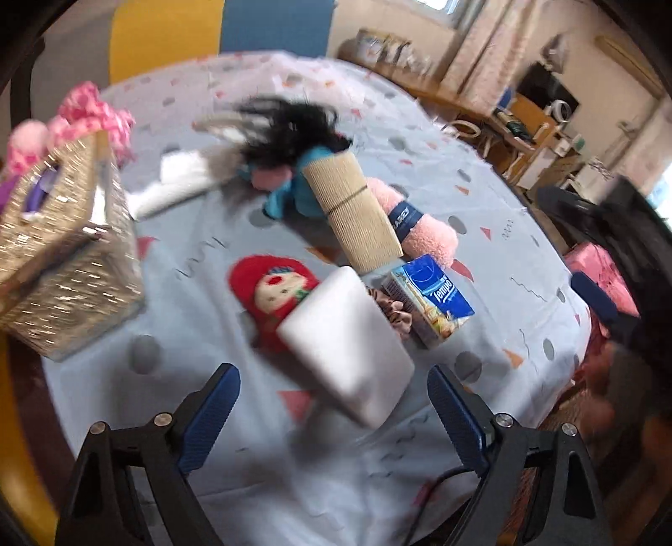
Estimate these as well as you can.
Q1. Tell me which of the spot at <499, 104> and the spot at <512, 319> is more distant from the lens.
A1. When the spot at <499, 104> and the spot at <512, 319> are compared by camera distance, the farther is the spot at <499, 104>.

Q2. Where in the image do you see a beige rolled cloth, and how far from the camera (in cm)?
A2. <353, 216>, 21.8 centimetres

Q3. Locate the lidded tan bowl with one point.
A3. I can't spot any lidded tan bowl.

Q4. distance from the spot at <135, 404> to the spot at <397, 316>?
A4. Between the spot at <135, 404> and the spot at <397, 316>, the distance is 22.2 centimetres.

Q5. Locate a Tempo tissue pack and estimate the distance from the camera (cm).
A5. <433, 305>, 21.1 centimetres

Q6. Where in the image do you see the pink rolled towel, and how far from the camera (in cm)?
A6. <420, 231>, 24.8 centimetres

